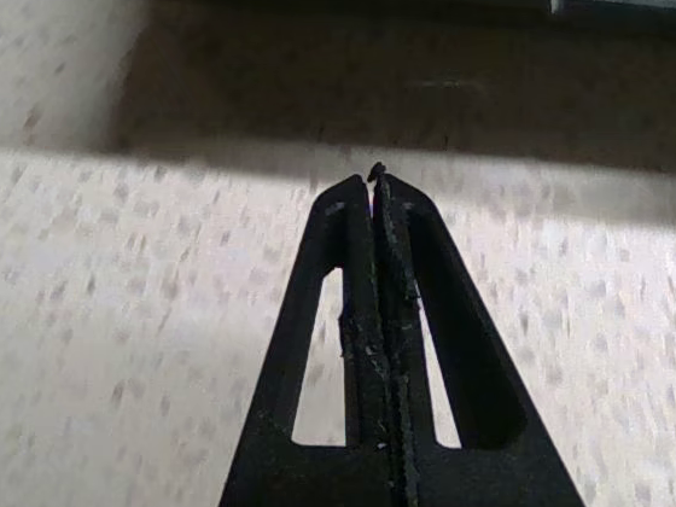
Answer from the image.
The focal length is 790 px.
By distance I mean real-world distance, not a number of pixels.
Measured point to point, the spot at pixel (257, 301) and the spot at pixel (248, 140) are 39 mm apart.
In this image, the depth of the spot at pixel (248, 140) is roughly 188 mm.
Between the spot at pixel (22, 476) and the spot at pixel (628, 31), the more distant from the lens is the spot at pixel (22, 476).
